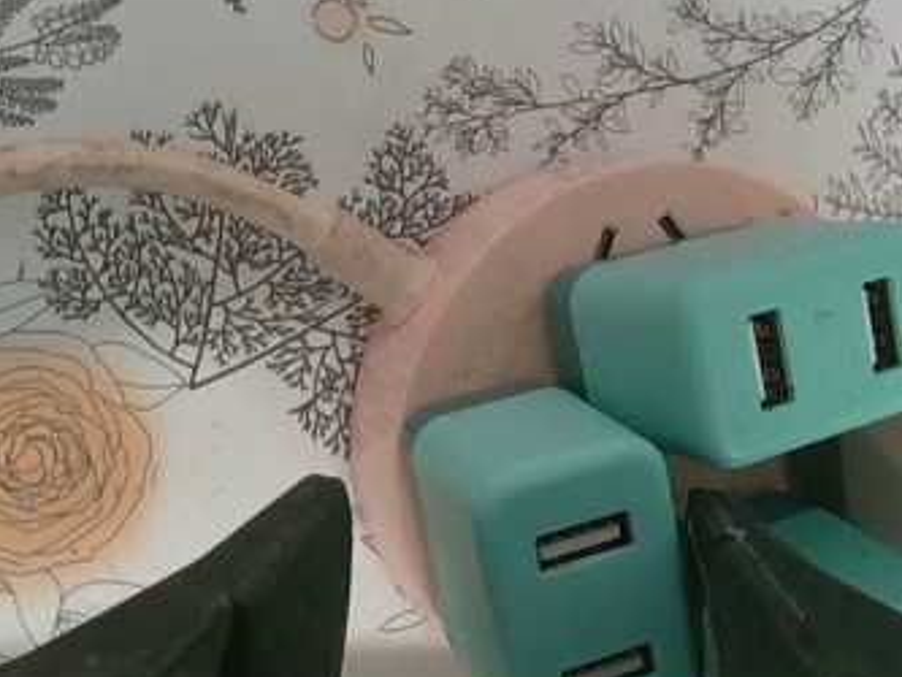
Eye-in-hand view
Prompt: A box must be placed so both the round pink socket and the teal plug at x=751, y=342 are to its right in the image. Which one should it sit just beside, the round pink socket or the teal plug?
Response: The round pink socket.

Prompt: Is the x-value of the round pink socket larger than that of the teal plug in the image?
Response: No.

